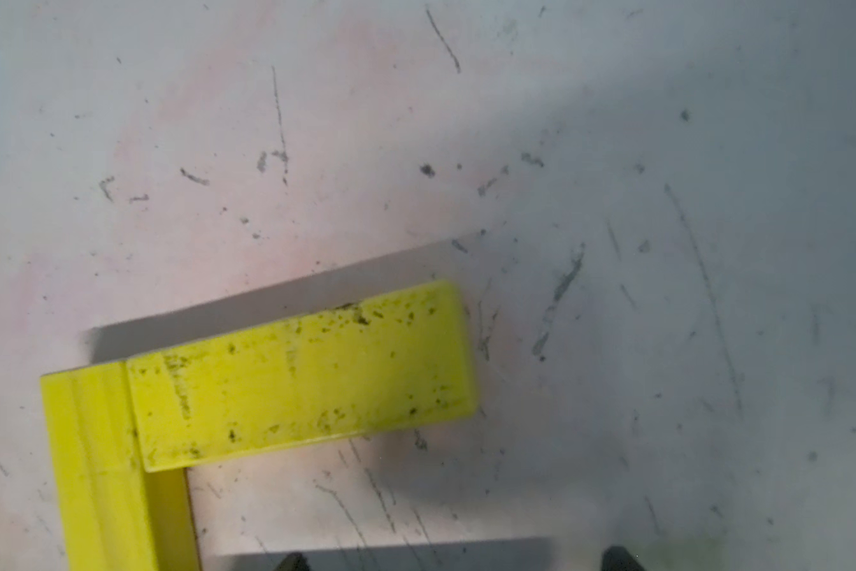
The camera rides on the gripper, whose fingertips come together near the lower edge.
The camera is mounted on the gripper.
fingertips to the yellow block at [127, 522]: 90mm.
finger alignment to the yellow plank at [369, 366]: Left by 19mm and up by 33mm.
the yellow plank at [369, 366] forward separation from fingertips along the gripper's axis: 26mm.
